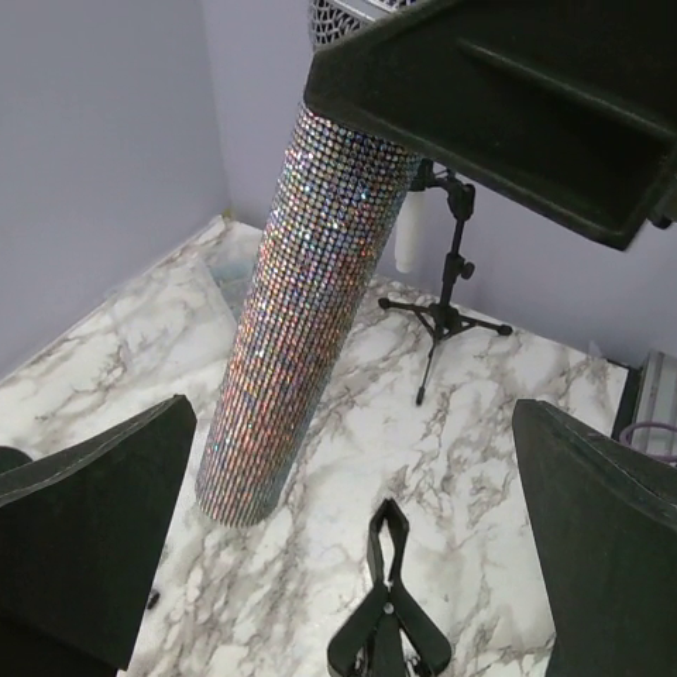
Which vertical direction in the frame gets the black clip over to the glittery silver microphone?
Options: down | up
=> up
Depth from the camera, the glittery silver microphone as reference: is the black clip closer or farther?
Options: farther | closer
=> farther
